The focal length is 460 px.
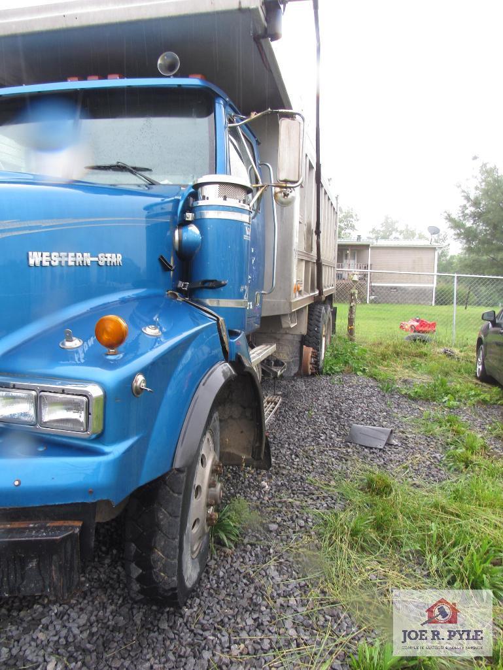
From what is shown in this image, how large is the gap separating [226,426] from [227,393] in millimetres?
256

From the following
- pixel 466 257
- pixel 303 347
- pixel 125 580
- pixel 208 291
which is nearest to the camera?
pixel 125 580

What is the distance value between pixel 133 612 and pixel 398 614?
1226 mm

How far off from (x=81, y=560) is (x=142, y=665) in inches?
24.9

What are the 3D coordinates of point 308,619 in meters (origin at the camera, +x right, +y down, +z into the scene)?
(0.26, 1.30, 2.12)

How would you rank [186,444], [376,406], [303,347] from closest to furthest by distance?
[186,444] < [376,406] < [303,347]

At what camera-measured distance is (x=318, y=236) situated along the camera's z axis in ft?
18.2

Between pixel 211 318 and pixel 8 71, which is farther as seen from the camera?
pixel 8 71

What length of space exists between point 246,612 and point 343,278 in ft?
76.9

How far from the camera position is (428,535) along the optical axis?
272 centimetres

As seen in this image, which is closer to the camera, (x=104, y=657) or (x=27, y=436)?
(x=27, y=436)

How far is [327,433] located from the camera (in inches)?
178

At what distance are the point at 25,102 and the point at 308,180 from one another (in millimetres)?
3361

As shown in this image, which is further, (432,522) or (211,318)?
(432,522)

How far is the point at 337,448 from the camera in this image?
4.14 m

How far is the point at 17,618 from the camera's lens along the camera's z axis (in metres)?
2.07

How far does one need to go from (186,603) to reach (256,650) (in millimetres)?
396

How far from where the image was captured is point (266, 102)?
393cm

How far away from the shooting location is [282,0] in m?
2.89

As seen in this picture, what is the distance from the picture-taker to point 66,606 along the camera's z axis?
2.14 metres

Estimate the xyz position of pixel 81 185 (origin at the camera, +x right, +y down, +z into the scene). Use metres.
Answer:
(-0.80, -0.71, 2.19)

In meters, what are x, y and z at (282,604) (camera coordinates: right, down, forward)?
(0.15, 1.28, 2.19)

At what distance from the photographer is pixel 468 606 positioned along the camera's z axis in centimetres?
224
